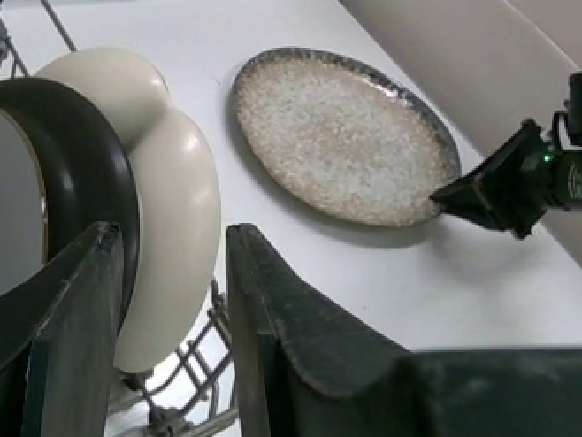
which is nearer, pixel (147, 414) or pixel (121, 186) Pixel (121, 186).
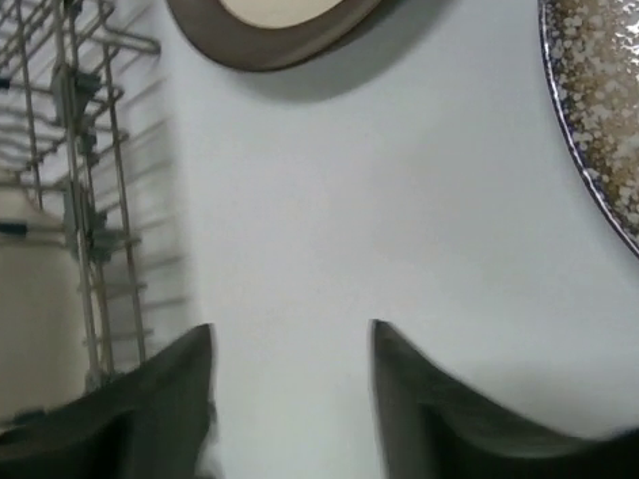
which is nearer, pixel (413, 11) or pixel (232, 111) Pixel (413, 11).
